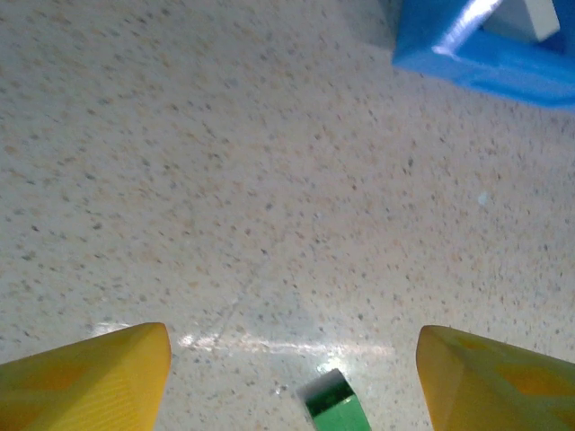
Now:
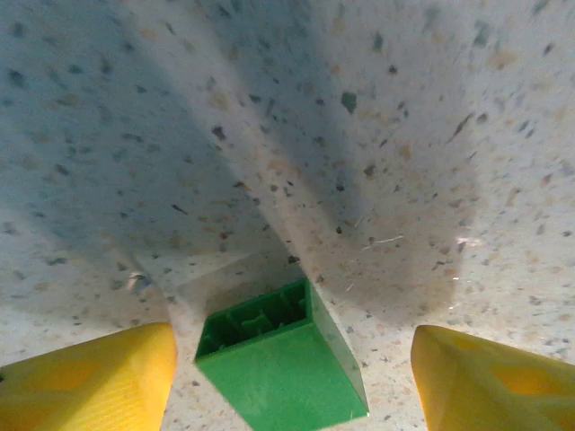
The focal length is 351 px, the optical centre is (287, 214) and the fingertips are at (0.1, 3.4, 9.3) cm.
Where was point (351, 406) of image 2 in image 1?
[363, 427]
